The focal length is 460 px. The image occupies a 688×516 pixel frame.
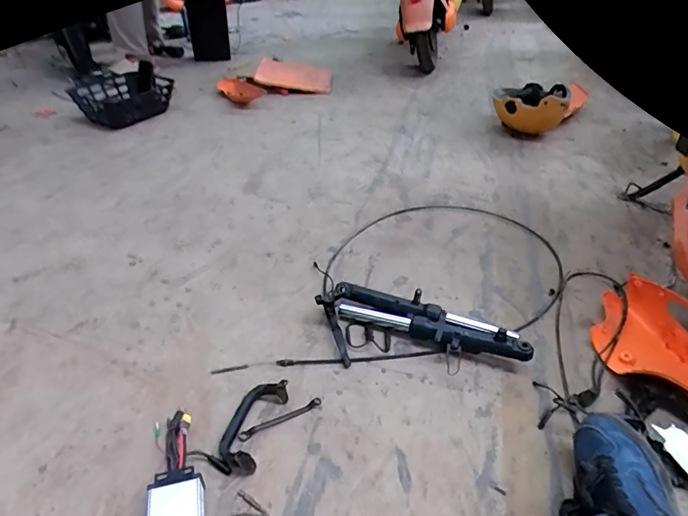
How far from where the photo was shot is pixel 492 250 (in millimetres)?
1110

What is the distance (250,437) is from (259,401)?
6.1 centimetres

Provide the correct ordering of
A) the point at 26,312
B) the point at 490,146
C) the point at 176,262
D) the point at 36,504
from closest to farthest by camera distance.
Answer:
the point at 36,504, the point at 26,312, the point at 176,262, the point at 490,146

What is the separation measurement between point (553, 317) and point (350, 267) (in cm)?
43.9

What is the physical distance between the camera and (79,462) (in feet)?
2.179

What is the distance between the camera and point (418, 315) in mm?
887

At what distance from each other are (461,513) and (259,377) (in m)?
0.376

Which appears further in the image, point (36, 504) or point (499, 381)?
point (499, 381)

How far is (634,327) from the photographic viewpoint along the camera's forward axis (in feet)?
2.925

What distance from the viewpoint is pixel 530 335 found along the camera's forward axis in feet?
2.927

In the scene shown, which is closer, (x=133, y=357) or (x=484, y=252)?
(x=133, y=357)

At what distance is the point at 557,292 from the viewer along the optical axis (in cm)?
99.2

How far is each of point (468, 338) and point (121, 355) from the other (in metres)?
0.625

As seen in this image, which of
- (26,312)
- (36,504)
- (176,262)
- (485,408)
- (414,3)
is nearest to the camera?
(36,504)

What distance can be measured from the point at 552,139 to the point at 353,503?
1.446m

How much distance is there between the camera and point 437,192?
132.2 centimetres

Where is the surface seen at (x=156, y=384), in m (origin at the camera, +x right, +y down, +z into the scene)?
(-0.321, 0.216, 0.788)

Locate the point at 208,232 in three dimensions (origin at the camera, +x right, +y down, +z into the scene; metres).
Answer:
(-0.331, -0.062, 1.124)

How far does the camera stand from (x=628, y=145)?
1.574 meters

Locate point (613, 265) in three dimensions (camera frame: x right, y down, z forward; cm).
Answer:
(62.5, 1.8, 106.7)

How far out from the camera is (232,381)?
79.3 cm

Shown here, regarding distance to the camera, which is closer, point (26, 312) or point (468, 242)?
point (26, 312)

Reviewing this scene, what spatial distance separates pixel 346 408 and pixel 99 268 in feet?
2.081
